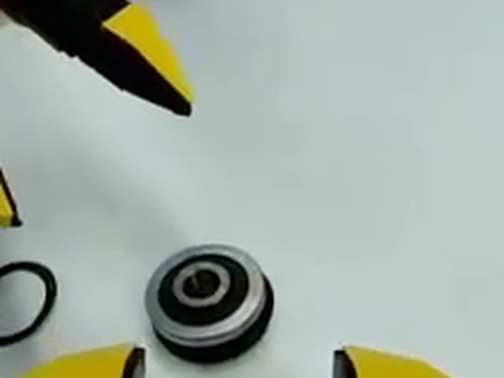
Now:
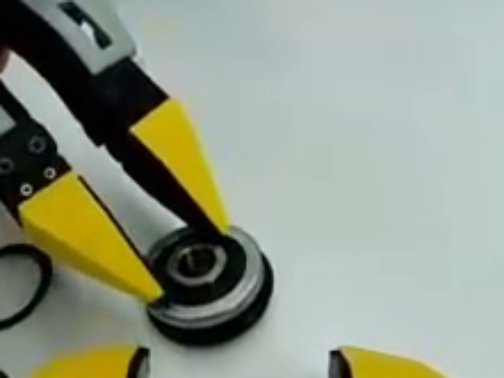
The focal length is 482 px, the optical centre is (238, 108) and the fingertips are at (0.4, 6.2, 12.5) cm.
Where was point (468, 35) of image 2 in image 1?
[467, 55]
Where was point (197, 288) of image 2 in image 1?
[201, 309]
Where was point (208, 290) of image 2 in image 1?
[212, 311]
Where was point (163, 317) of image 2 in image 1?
[166, 334]
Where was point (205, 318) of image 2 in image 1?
[208, 337]
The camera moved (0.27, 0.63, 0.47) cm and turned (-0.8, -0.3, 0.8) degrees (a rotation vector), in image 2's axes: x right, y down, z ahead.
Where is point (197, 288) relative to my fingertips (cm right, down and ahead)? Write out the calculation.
Same point in image 1: (201, 309)
Lens distortion: too large to triangulate
Depth by eye ≈ 14.3 cm
Right of the camera ≈ -1.3 cm
Down from the camera ≈ 5.6 cm
From the fingertips = (right, down, depth) - fingertips = (-1.3, 5.6, 14.3) - (0.4, 6.2, 12.5) = (-1.7, -0.6, 1.8) cm
Between the fingers? no
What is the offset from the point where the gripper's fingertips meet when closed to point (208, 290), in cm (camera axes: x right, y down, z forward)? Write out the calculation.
Same point in image 1: (212, 311)
Lens distortion: too large to triangulate
Depth by eye ≈ 14.2 cm
Right of the camera ≈ -0.9 cm
Down from the camera ≈ 5.7 cm
From the fingertips = (right, down, depth) - fingertips = (-0.9, 5.7, 14.2) - (0.4, 6.2, 12.5) = (-1.3, -0.5, 1.7) cm
Between the fingers? no
